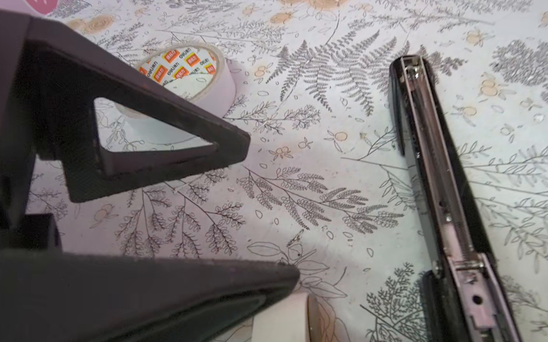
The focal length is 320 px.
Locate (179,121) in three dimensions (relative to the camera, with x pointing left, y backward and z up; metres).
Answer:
(0.037, -0.137, 0.018)

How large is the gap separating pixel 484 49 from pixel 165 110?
243 mm

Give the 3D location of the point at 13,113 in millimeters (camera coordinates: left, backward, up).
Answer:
(67, -95, 13)

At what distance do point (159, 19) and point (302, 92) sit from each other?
23.0 centimetres

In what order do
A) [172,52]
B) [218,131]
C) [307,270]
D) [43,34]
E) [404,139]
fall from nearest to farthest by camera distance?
[43,34] < [218,131] < [307,270] < [404,139] < [172,52]

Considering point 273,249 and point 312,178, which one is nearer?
point 273,249

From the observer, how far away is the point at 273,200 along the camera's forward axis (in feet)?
0.67

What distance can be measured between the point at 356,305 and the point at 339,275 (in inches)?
0.68

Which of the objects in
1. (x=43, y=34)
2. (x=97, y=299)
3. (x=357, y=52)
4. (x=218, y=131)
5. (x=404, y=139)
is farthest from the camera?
(x=357, y=52)

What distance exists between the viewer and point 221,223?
0.20 meters

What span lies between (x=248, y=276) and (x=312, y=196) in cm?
11.4

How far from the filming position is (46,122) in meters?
0.13

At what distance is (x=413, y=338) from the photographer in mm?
135

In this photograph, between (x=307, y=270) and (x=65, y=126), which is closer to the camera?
(x=65, y=126)

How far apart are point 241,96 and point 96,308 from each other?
0.23 meters

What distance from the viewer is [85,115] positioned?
128 millimetres

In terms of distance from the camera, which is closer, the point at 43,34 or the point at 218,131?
the point at 43,34

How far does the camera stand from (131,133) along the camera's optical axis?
0.29 metres

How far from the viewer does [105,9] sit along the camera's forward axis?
1.499ft

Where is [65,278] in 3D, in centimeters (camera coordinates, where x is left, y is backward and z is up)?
(4.1, -6.8, -2.0)

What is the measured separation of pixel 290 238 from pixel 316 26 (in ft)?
0.71

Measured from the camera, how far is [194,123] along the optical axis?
0.456 ft

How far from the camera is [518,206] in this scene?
15.9 cm
